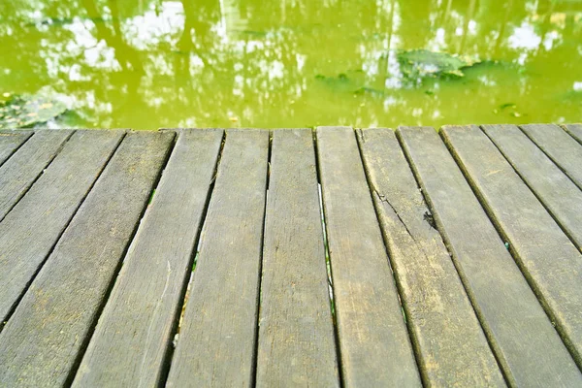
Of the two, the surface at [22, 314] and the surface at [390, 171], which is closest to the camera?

It's the surface at [22, 314].

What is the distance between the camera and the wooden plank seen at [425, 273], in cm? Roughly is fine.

The wooden plank seen at [425, 273] sits about 139 cm away.

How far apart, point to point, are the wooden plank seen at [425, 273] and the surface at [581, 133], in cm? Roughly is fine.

It comes to 72 cm.

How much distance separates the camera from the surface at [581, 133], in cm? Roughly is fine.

Depth: 178 cm.

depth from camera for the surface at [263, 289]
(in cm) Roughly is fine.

It's 136 cm away.

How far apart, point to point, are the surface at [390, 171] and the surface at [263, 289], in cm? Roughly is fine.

They're about 49 cm apart.

